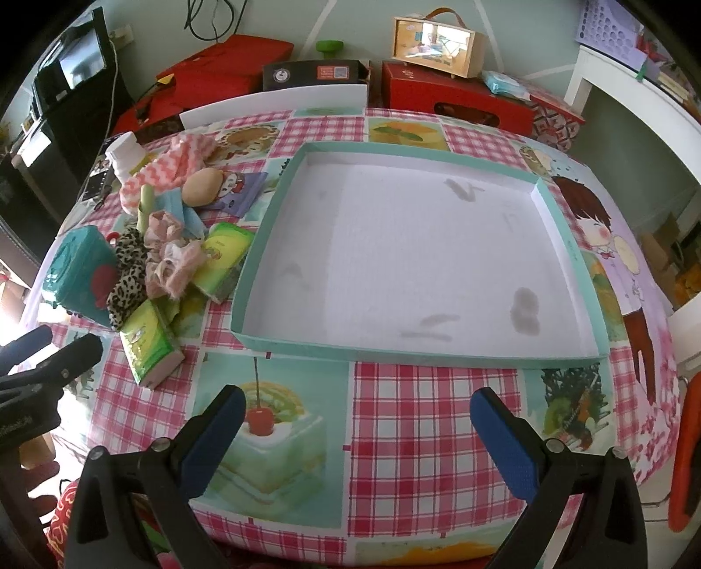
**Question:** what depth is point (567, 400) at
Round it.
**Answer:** Its depth is about 16 cm.

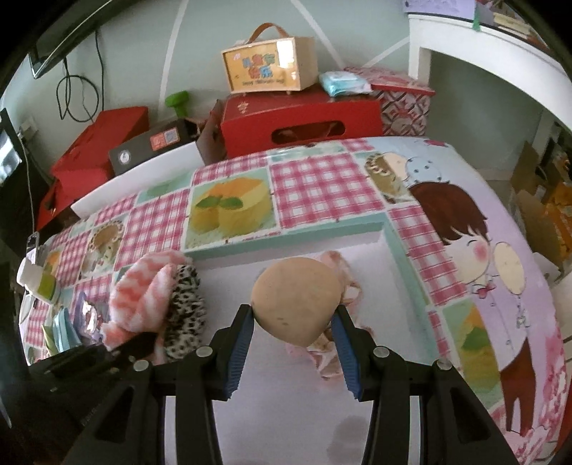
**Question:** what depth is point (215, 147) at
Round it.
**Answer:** Its depth is about 42 cm.

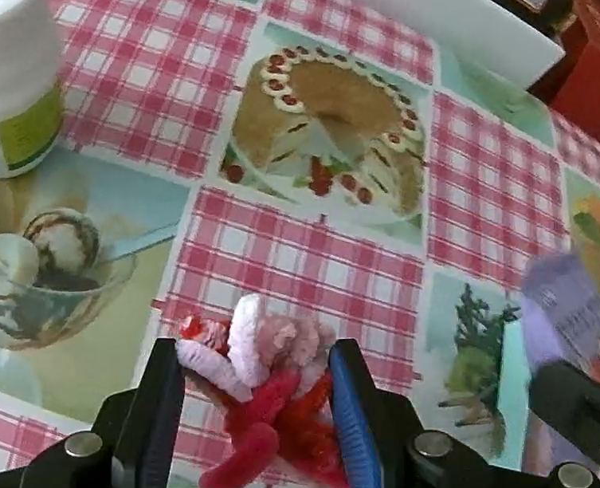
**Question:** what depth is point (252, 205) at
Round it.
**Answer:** Its depth is about 23 cm.

